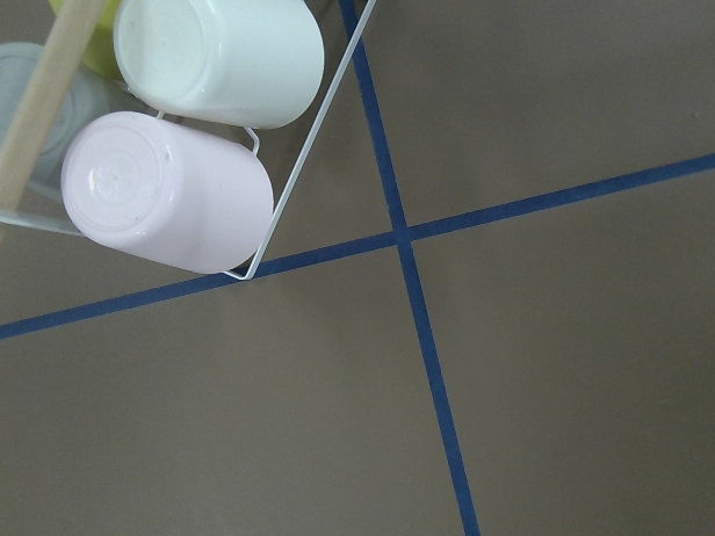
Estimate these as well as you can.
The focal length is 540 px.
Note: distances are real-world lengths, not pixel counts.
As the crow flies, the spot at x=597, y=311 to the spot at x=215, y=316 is 26.3 cm.
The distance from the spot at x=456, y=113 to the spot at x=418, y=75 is 3.7 cm.
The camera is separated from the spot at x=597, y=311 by 36.3 cm.
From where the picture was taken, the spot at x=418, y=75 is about 37.6 cm away.
